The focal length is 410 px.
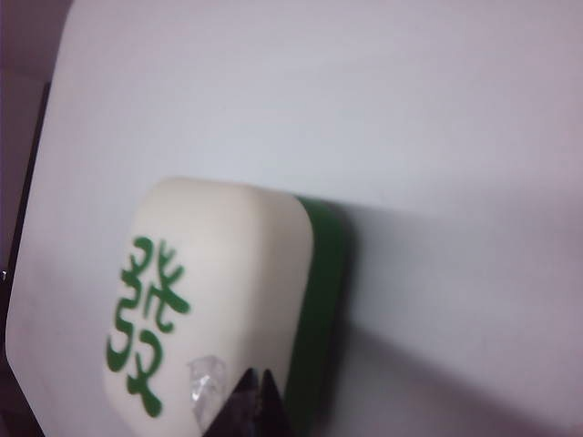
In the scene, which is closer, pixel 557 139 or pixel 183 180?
pixel 557 139

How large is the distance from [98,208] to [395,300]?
0.978 feet

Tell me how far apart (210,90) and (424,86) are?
156 mm

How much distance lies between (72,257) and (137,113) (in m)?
0.151

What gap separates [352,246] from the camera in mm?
172

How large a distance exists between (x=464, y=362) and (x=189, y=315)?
8.8 cm

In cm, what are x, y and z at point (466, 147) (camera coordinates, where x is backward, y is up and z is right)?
(-14.7, 2.5, 6.0)

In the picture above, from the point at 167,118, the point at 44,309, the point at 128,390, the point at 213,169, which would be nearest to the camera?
the point at 128,390

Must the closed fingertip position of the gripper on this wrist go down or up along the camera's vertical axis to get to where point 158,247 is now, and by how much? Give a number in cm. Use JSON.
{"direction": "up", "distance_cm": 2.6}

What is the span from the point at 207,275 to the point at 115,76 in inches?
13.47

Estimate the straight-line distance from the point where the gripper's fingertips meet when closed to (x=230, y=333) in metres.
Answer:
0.026

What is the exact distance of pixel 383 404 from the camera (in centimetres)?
15.1

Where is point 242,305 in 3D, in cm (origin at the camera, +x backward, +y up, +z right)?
(-12.0, -2.6, -1.6)

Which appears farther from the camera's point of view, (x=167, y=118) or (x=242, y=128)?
(x=167, y=118)

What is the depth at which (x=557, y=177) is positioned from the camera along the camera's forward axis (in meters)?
0.126

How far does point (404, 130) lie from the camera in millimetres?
166

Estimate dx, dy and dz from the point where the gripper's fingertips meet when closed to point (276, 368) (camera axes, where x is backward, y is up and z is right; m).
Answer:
(-0.030, -0.009, 0.003)

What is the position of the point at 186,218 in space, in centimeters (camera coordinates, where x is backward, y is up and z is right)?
(-14.2, -0.1, -3.8)

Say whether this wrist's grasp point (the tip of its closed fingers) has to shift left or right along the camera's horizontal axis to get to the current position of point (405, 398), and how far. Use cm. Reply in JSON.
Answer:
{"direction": "right", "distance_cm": 4.7}

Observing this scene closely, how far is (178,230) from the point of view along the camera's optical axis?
0.142m

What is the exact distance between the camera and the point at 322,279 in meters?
0.148

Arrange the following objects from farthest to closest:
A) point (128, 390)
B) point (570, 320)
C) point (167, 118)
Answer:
point (167, 118) > point (128, 390) > point (570, 320)

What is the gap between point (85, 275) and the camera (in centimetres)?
35.8

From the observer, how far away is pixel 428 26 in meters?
0.168

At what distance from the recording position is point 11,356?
18.72 inches

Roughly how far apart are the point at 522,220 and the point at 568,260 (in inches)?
0.69
